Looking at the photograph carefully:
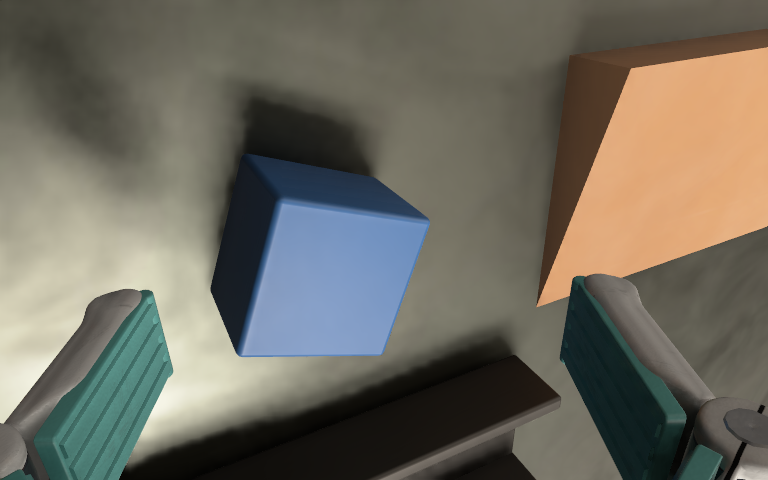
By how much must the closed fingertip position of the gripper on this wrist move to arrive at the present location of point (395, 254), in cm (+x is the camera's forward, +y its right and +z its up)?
(3.3, 0.8, 1.6)

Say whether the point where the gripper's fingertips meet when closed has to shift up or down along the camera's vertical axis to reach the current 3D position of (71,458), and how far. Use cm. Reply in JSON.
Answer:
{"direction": "down", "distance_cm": 1.7}

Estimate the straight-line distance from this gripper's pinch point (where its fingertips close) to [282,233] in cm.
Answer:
3.4

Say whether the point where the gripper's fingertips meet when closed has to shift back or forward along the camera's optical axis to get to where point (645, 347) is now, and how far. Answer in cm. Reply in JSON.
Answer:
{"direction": "back", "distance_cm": 3.0}

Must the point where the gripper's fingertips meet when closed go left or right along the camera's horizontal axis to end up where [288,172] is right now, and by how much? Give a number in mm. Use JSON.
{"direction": "left", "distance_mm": 24}

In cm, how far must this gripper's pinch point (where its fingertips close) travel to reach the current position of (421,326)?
11.2

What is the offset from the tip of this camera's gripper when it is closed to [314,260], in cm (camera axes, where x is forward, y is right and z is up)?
(2.0, -1.5, 1.4)

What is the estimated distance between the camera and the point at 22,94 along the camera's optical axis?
5.59 inches

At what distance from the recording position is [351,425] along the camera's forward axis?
24.2 centimetres

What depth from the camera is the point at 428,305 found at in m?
0.24

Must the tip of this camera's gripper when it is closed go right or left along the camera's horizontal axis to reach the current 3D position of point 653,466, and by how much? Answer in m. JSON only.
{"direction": "right", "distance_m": 0.051}

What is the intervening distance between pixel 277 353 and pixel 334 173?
0.06 meters

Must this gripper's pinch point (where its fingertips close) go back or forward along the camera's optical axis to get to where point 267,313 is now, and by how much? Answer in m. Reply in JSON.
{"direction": "forward", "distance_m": 0.021}

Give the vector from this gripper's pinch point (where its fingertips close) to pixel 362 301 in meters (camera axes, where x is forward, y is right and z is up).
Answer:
(0.035, -0.002, 0.001)

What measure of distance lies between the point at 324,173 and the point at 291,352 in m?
0.06

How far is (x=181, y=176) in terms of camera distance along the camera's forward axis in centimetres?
16.9

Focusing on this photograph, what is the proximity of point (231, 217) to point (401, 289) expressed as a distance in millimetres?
58

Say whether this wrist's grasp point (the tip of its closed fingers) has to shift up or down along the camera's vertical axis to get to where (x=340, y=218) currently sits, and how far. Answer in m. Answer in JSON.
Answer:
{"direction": "up", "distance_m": 0.026}

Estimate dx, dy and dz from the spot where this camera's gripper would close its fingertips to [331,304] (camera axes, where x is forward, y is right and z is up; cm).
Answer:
(3.0, -1.1, 0.1)

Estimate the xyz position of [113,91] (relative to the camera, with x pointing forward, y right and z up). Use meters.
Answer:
(0.151, -0.073, 0.040)
